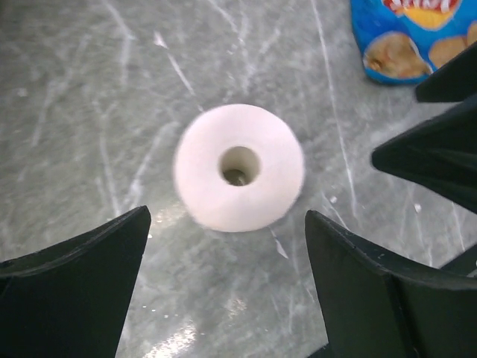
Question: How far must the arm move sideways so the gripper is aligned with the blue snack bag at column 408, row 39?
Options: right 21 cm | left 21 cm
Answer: right 21 cm

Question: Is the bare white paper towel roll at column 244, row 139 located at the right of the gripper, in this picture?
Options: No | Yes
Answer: Yes

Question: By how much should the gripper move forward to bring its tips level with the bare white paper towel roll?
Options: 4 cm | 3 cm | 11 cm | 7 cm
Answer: 11 cm

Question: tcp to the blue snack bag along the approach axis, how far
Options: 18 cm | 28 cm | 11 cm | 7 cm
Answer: 28 cm

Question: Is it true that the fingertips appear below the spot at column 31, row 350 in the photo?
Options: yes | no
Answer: no

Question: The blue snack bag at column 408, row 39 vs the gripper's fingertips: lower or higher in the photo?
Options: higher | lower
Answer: higher

